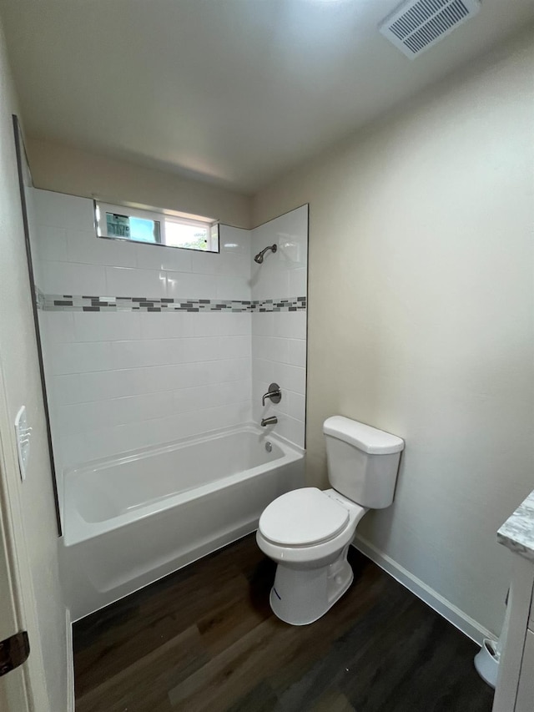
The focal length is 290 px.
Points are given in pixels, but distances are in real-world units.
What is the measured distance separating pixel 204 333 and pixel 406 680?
2.09m

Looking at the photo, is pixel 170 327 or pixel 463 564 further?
pixel 170 327

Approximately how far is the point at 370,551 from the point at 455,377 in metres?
1.14

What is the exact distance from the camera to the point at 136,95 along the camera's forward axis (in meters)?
1.28

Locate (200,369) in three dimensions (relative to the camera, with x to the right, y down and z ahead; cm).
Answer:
(-52, 10, 229)

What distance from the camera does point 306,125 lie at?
1.50 meters

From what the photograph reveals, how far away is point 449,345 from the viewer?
126cm

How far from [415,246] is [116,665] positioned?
2.17m

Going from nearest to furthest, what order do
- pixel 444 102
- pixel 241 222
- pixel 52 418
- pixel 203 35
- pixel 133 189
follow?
pixel 203 35 < pixel 444 102 < pixel 52 418 < pixel 133 189 < pixel 241 222

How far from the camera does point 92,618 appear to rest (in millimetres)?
1364

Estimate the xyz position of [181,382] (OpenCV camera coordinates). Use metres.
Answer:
(-0.64, 0.20, 2.21)

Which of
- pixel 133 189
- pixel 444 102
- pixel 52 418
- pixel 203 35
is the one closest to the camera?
pixel 203 35

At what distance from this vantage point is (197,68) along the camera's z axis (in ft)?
3.77

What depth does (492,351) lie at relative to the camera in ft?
3.71

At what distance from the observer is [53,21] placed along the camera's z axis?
0.96 metres

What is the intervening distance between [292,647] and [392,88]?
2.42m

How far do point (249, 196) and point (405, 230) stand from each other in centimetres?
143

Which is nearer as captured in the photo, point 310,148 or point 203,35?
point 203,35

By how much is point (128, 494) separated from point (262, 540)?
1137 mm

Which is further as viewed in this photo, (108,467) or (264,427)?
(264,427)

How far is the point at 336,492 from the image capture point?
1617 millimetres

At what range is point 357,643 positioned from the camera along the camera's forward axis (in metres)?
1.25

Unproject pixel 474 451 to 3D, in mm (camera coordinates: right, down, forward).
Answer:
(858, 397, 1215)
